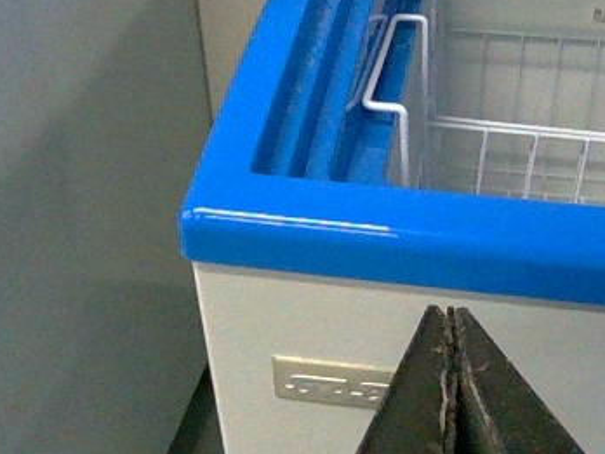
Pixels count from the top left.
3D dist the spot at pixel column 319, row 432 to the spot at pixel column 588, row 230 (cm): 14.2
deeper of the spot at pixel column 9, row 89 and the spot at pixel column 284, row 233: spot at pixel column 9, row 89
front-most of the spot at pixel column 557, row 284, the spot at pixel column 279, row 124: spot at pixel column 557, row 284
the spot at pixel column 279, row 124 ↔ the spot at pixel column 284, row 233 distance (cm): 6.4
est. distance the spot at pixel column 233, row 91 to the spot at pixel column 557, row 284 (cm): 14.7
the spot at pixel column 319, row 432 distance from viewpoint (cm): 29.3
